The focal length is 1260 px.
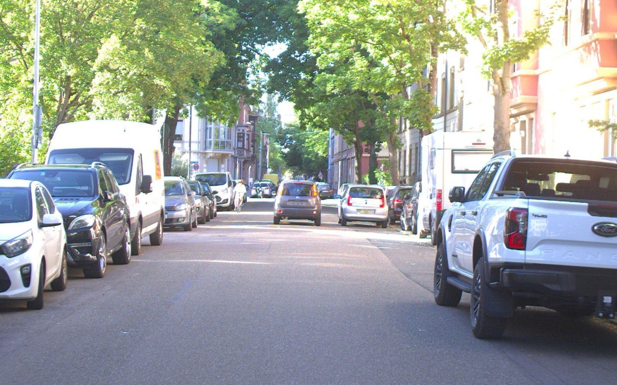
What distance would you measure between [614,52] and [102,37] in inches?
697

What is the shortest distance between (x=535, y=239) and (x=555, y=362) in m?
1.10

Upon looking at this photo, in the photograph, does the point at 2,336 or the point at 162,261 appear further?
the point at 162,261

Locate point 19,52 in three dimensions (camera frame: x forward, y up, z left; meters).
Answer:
(41.77, 4.62, 9.59)

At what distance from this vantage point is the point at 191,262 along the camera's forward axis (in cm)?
2203

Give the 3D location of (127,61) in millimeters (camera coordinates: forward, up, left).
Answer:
(37937, 3944, 5467)

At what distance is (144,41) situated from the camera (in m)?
39.7

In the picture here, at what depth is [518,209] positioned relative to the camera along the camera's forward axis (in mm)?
11311

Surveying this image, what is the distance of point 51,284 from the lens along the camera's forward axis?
14207 millimetres

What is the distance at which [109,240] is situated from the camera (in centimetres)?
1872

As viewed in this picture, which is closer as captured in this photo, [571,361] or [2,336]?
[571,361]

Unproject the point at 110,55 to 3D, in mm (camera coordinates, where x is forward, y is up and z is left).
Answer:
(46342, 5029, 7277)

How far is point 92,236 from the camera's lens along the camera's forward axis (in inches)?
724

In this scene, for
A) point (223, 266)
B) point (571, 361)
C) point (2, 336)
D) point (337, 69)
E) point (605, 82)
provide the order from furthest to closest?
point (337, 69), point (605, 82), point (223, 266), point (2, 336), point (571, 361)

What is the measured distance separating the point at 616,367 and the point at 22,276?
650 cm

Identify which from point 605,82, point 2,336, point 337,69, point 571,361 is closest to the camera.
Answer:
point 571,361

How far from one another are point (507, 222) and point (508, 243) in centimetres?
27

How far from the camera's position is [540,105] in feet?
130

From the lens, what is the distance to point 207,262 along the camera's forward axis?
21.9 m

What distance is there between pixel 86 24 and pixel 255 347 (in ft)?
99.1

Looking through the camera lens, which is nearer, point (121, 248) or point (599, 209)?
point (599, 209)

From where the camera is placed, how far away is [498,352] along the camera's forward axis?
11.4m

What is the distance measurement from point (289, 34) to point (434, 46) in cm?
3021
